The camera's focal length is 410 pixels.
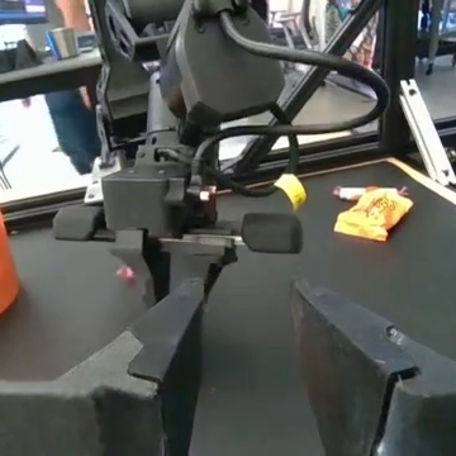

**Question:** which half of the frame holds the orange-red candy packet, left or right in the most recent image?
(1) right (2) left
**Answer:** 1

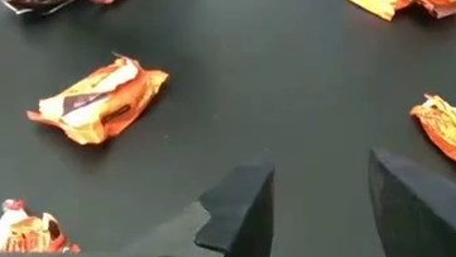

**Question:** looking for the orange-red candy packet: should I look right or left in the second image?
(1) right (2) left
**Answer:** 2

